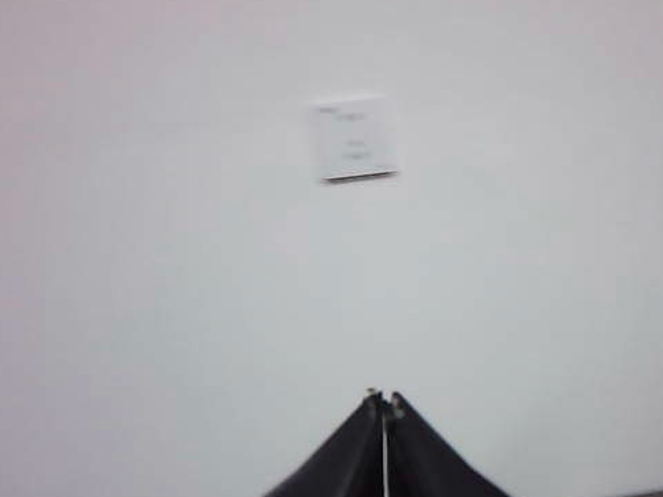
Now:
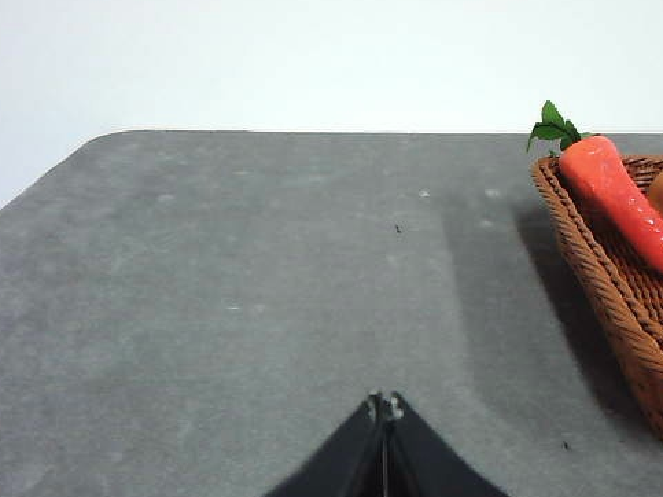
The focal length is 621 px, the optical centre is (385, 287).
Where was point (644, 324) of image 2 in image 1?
out of view
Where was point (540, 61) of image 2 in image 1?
hidden
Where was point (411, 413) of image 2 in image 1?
on the gripper
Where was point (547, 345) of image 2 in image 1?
out of view
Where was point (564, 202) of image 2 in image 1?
out of view
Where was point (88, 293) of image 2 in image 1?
out of view
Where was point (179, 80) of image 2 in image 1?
out of view
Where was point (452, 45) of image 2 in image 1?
hidden
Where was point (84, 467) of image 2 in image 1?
out of view
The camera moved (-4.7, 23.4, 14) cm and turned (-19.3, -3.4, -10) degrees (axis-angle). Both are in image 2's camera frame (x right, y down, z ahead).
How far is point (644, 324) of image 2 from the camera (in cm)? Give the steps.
In image 1: out of view, so can't triangulate
Depth ≈ 27.2 cm
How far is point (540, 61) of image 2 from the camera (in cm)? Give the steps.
In image 1: hidden, so can't triangulate
Depth ≈ 70.4 cm
